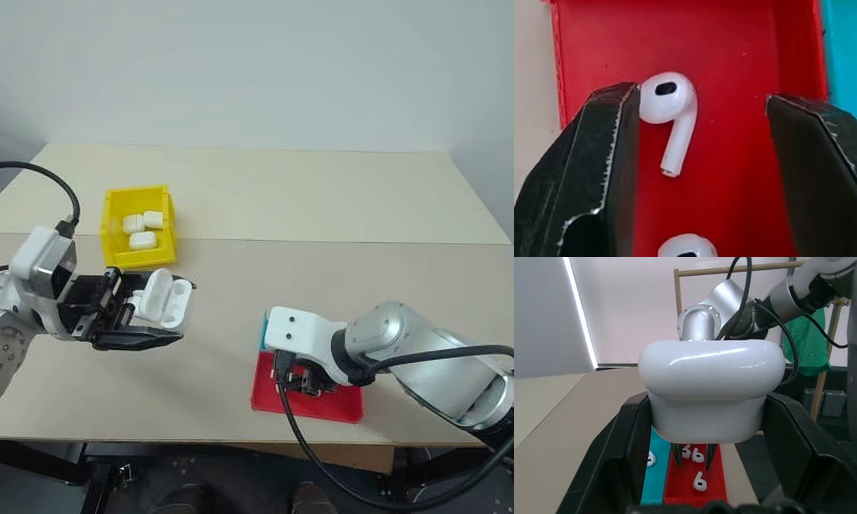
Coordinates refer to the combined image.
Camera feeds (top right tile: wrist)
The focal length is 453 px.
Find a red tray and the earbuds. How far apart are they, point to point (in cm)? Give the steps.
Red tray: pixel (735, 28), depth: about 14.7 cm
Earbuds: pixel (668, 115), depth: about 13.5 cm
Gap across the image: about 3.5 cm
Depth gap = 14.7 - 13.5 = 1.2 cm
Total distance = sqrt(gap across the image^2 + depth gap^2) = sqrt(3.5^2 + 1.2^2) = 3.7 cm
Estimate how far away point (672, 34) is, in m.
0.146
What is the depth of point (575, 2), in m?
0.144
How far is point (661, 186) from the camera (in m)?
0.140
